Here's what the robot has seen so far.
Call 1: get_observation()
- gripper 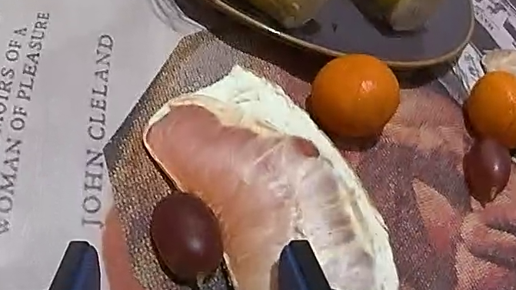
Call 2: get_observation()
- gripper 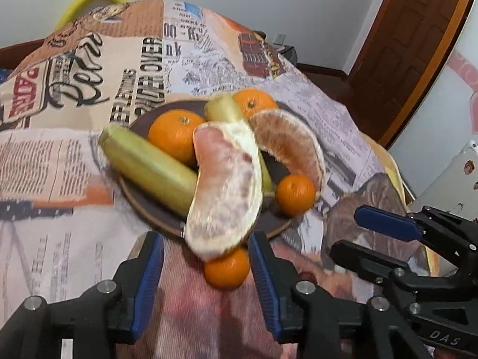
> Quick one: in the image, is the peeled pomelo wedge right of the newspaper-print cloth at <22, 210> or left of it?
right
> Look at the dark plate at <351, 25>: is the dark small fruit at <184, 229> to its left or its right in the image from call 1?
left
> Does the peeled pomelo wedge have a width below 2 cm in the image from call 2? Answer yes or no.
no
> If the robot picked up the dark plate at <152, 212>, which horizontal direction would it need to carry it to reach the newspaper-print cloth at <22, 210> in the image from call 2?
left
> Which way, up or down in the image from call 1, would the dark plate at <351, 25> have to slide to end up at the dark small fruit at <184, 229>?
down
